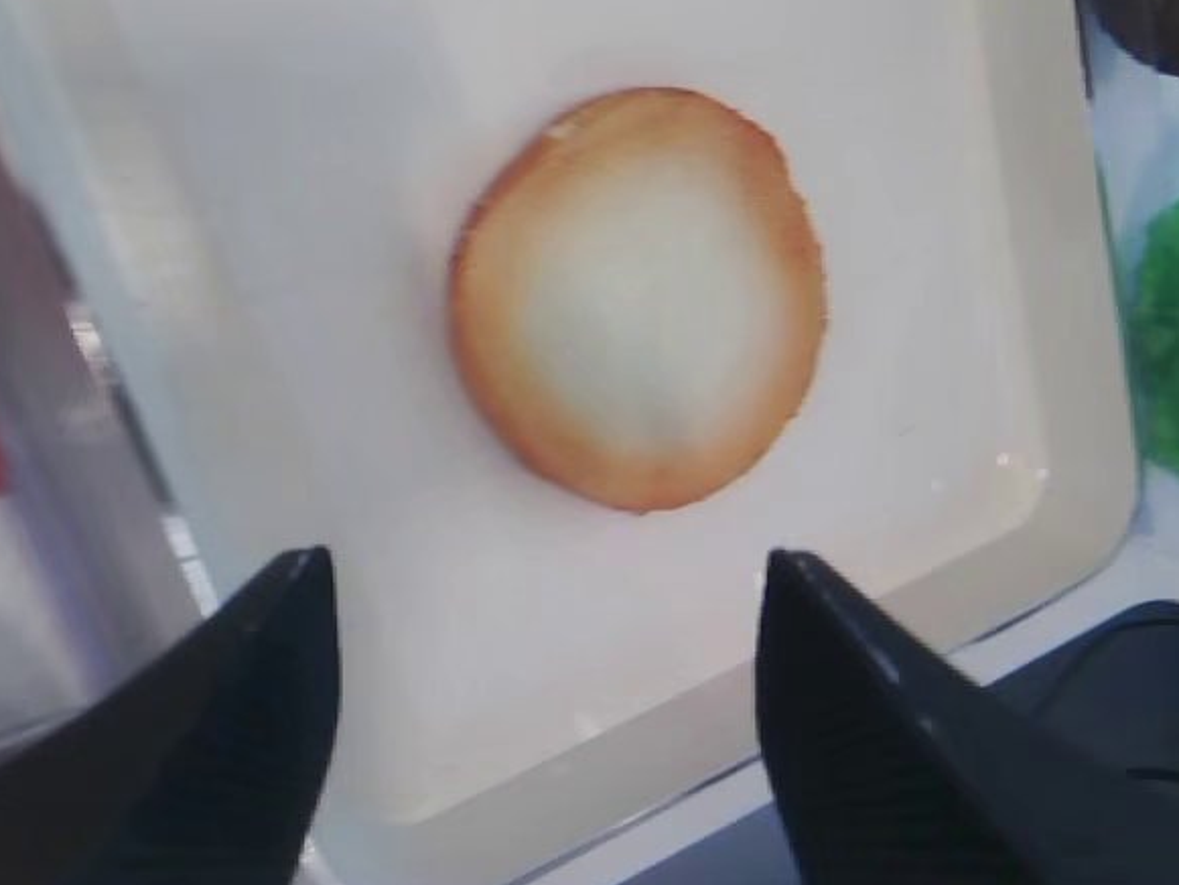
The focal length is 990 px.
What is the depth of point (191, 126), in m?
0.202
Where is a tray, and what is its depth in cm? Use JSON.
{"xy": [254, 118], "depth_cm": 20.6}
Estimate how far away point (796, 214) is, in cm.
25.0
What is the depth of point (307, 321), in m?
0.217
